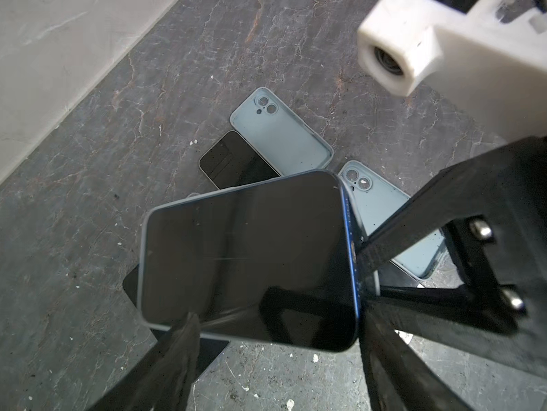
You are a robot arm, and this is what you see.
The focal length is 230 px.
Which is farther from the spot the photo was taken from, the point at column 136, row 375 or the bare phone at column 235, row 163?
The bare phone at column 235, row 163
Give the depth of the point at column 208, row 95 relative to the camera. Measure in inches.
14.1 in
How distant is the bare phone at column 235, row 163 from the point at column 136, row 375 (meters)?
0.272 m
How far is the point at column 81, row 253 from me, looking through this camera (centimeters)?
32.9 cm
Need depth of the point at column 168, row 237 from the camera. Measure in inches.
5.4 in
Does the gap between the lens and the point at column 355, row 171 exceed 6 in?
Yes
